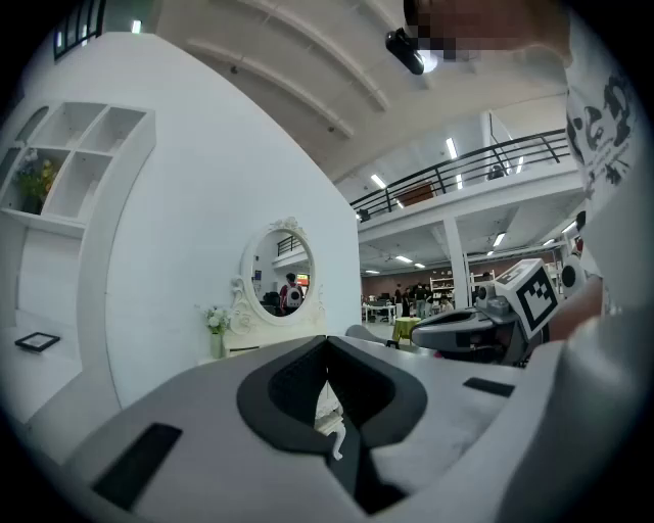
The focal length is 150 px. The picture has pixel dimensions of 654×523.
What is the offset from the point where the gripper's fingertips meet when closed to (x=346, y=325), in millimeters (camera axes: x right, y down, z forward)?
(181, 515, 1214)

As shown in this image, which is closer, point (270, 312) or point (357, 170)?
point (270, 312)

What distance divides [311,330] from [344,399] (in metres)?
1.03

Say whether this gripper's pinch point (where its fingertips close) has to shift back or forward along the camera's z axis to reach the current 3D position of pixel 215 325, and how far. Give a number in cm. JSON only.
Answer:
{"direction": "forward", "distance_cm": 44.0}

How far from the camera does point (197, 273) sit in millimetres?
661

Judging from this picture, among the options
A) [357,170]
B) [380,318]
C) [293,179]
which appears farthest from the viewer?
[380,318]

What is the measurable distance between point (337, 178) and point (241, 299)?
16.438ft

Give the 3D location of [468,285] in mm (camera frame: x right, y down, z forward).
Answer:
(2428, 396, 2067)

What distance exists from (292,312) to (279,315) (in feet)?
0.34

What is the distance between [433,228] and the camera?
287.5 cm

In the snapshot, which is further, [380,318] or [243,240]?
[380,318]

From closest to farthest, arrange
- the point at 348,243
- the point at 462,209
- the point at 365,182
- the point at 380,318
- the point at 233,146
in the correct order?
the point at 233,146 → the point at 348,243 → the point at 462,209 → the point at 365,182 → the point at 380,318

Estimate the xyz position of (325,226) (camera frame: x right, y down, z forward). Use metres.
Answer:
(-0.003, -0.320, 1.345)

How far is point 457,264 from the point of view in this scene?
6.985 ft

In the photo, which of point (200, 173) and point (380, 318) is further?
point (380, 318)

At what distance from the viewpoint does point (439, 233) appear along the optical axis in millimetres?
3198

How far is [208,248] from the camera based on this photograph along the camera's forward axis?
0.71 metres

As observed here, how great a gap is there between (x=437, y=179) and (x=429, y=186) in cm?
38.6

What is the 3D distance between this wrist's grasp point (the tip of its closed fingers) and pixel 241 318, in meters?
0.81

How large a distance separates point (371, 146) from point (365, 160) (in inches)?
18.58

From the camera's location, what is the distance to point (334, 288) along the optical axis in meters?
1.27

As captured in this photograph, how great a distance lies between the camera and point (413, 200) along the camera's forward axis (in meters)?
3.08

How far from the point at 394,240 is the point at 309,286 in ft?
11.03

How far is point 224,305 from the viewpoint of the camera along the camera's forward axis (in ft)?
2.39

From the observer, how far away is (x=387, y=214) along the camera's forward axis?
131.55 inches

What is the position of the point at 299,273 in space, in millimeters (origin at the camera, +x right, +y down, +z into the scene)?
(-187, 79, 1103)

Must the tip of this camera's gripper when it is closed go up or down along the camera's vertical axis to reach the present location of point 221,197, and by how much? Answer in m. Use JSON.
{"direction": "up", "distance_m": 0.438}
